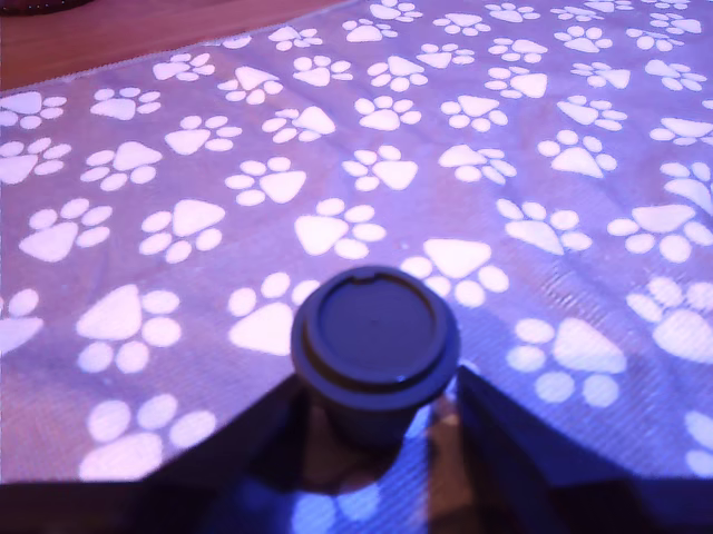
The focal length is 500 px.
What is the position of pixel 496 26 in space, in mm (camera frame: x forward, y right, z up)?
(312, 84, 152)

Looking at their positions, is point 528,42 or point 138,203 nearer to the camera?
point 138,203

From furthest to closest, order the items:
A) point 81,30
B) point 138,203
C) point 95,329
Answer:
point 81,30 > point 138,203 > point 95,329

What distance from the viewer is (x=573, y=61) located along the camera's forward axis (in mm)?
279

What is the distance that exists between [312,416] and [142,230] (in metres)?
0.10

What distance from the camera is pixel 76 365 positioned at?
14.4cm

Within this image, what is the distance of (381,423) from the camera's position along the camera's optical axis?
10.3 cm

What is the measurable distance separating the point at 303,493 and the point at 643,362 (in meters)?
0.10

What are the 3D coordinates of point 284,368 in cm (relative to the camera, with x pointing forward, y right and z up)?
(14.4, -2.2, -2.8)

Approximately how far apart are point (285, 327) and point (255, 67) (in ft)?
0.58

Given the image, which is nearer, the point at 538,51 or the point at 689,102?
the point at 689,102

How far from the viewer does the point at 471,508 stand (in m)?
0.12

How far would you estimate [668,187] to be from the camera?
20.0 centimetres

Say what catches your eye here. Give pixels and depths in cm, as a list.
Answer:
- coffee capsule (375,336): 10.2 cm

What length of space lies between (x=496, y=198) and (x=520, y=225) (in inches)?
0.66

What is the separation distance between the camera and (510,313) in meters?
0.16

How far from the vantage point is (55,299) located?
16.1 centimetres

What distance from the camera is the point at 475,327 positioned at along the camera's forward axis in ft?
0.51
